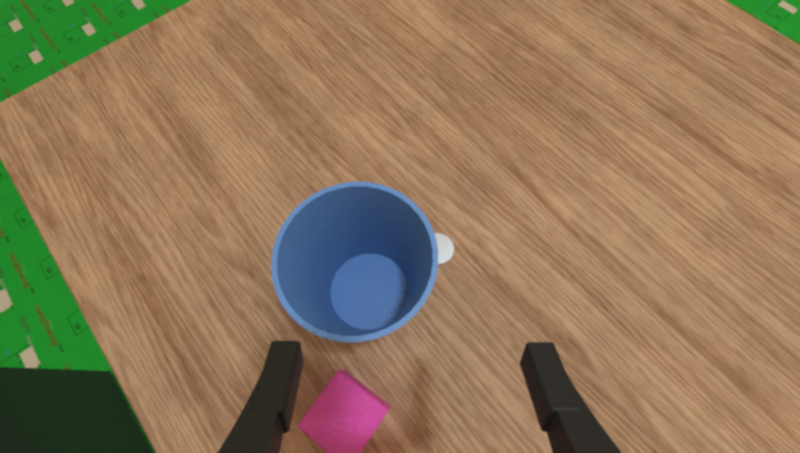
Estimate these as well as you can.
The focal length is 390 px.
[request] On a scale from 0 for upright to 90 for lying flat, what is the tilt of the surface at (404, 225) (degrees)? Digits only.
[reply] 9
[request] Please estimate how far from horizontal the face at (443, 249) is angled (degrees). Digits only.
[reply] 0
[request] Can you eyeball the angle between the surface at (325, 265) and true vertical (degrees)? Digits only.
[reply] 9
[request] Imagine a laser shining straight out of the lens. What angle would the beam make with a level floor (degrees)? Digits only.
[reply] 68
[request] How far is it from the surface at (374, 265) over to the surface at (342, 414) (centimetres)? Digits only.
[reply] 11
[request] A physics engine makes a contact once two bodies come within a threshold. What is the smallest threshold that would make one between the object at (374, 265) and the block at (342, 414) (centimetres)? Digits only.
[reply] 2
